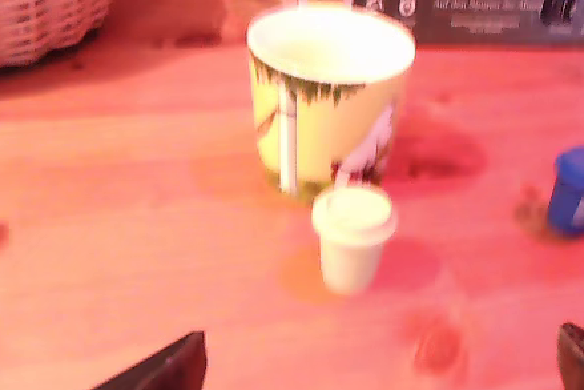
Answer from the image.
Looking from the bottom of the picture upward, is the yellow mug seen later than the grey capsule at <353, 237>? Answer in JSON.

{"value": "yes"}

If a scanner read this picture from top to bottom, which of the grey capsule at <353, 237> or the yellow mug would get scanned first? Answer in JSON.

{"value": "the yellow mug"}

